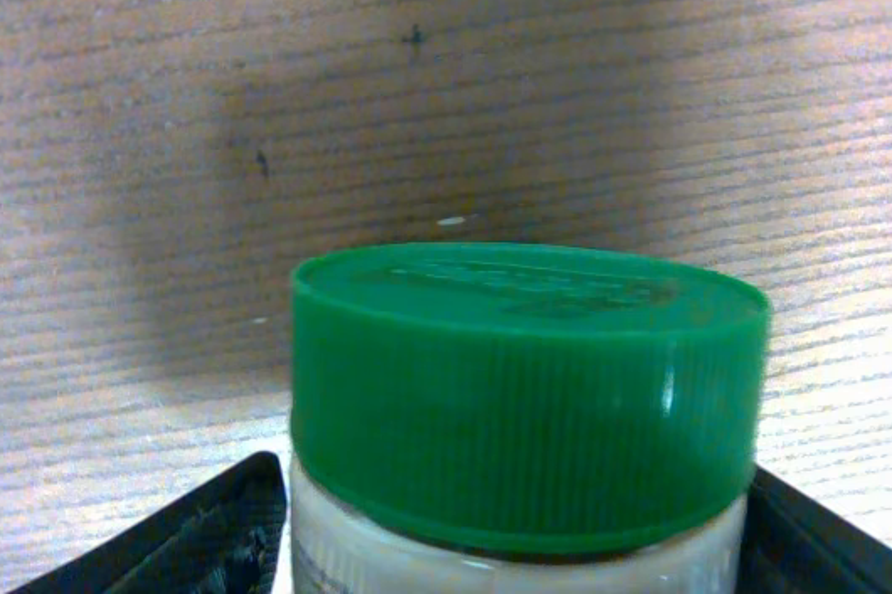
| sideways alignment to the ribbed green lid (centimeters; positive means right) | +0.5 |
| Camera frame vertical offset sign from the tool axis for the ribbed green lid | up |
